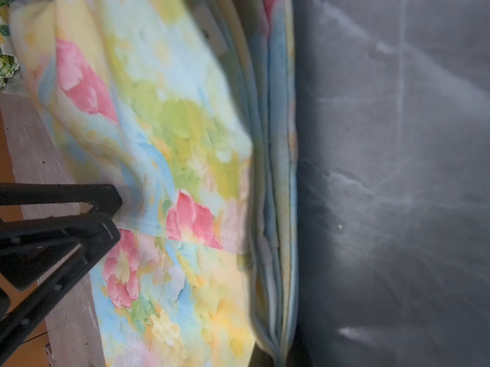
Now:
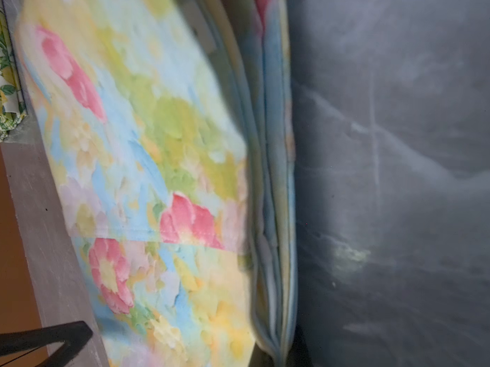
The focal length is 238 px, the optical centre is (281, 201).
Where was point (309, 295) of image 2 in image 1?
[312, 240]
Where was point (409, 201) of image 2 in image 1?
[434, 131]
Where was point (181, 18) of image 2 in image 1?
moved
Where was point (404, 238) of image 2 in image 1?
[424, 173]
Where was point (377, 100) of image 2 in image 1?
[409, 12]
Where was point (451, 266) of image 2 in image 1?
[473, 201]
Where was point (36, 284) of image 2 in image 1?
hidden
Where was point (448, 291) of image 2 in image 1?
[467, 230]
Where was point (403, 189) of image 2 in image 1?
[428, 117]
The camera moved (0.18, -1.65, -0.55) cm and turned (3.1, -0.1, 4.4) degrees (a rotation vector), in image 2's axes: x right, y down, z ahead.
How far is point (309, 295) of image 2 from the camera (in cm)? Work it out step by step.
Same point in image 1: (312, 240)
Lens distortion: small, but non-square pixels can throw off triangulation
Depth by eye ~ 9.1 cm
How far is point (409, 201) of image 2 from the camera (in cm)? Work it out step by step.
Same point in image 1: (434, 131)
Lens distortion: small
Corrected for the turn = (434, 131) rotated by (-3.1, 0.1, -4.4) degrees = (427, 133)
Shift in y = 133 - 201 = -68 px
Pixels from centre = 133 - 201 = -68 px
Depth = (focal length * move down - pixels from centre * move ahead) / shift = (238 * (-1.65) - (-68) * (-0.55)) / (-68) = (-392.7 - 37.4) / (-68) = -430.1 / (-68) = 6.3 cm
